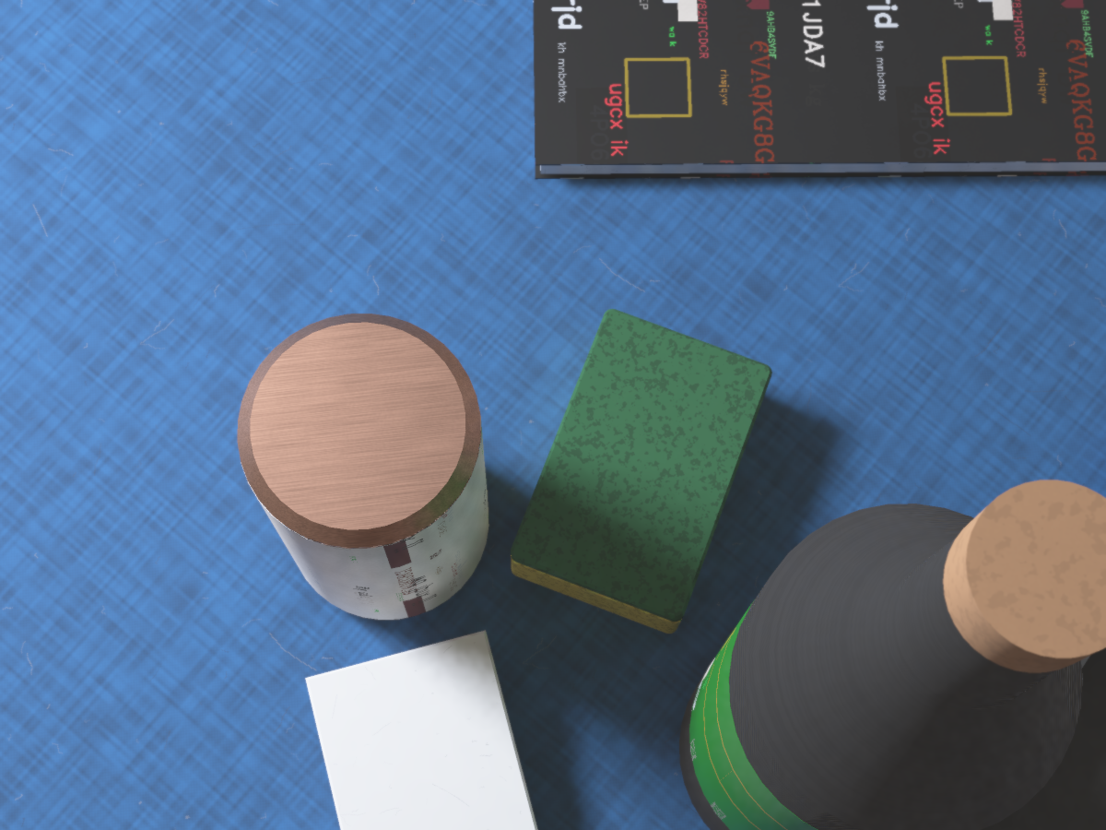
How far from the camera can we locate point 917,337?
633 millimetres

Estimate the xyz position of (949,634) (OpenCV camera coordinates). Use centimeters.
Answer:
(7.0, 3.9, 32.6)

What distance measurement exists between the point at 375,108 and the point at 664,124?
103 mm

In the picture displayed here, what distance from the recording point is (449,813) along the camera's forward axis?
562 mm

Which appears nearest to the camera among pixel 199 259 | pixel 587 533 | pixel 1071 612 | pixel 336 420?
pixel 1071 612

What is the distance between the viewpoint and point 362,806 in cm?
56.2

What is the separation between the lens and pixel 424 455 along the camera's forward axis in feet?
1.62

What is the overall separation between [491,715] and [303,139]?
217mm

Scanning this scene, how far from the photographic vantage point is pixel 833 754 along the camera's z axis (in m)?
0.39

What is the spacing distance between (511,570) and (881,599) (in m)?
0.25

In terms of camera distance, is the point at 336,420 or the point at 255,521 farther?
the point at 255,521

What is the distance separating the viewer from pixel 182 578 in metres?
0.61

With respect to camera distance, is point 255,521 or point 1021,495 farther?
point 255,521

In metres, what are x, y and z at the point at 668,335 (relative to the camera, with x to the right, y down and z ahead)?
(0.038, -0.026, 0.600)

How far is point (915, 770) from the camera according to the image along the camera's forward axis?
38.2 centimetres

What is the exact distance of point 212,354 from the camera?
24.71 inches

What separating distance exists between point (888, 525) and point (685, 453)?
0.618ft

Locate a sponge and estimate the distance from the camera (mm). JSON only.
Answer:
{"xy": [640, 470], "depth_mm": 588}
